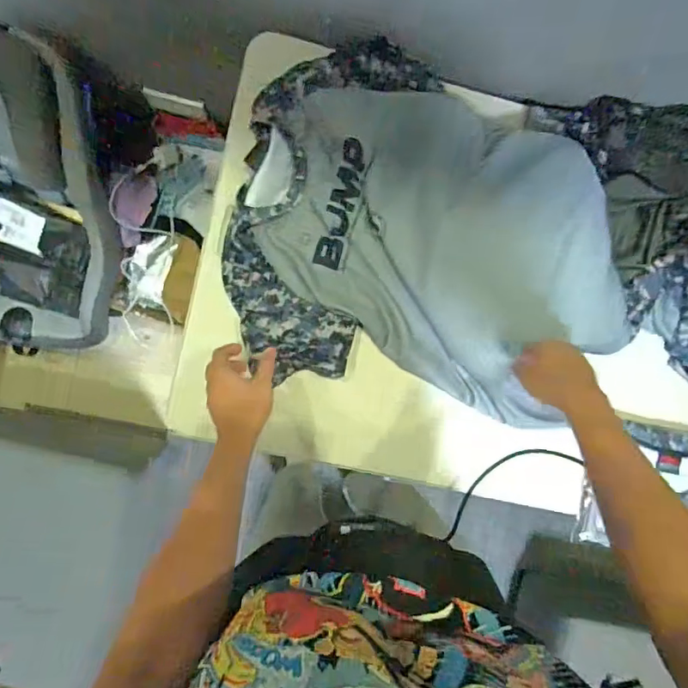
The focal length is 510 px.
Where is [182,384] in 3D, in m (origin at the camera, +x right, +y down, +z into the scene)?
(-0.229, 0.058, 0.723)

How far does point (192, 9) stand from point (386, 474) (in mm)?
1022

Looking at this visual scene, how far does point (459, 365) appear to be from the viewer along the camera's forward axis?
0.747m

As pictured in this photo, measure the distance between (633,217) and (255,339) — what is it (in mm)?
553

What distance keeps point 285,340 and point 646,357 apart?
582 mm

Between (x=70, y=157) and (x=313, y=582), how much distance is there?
3.046 ft

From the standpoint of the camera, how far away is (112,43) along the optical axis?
3.452ft

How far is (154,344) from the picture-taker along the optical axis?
1.317m

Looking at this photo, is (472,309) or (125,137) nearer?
(472,309)

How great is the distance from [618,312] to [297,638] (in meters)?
0.593

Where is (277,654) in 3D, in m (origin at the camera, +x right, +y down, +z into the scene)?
(-0.044, 0.204, 0.329)

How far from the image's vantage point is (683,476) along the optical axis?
77.6cm

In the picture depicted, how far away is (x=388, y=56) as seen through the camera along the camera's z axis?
0.727 meters

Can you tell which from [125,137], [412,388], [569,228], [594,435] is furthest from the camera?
[125,137]

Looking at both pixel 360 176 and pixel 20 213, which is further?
pixel 20 213

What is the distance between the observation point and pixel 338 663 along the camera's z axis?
1.019 feet

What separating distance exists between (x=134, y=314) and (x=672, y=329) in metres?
1.142

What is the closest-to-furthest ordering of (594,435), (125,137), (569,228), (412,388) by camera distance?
(594,435) < (569,228) < (412,388) < (125,137)

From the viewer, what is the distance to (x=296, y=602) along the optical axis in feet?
1.306

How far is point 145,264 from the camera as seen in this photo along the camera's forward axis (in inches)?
47.99

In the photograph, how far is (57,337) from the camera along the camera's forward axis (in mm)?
1229

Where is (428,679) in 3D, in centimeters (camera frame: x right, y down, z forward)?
(5.7, 22.6, 33.7)

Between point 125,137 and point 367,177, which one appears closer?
point 367,177
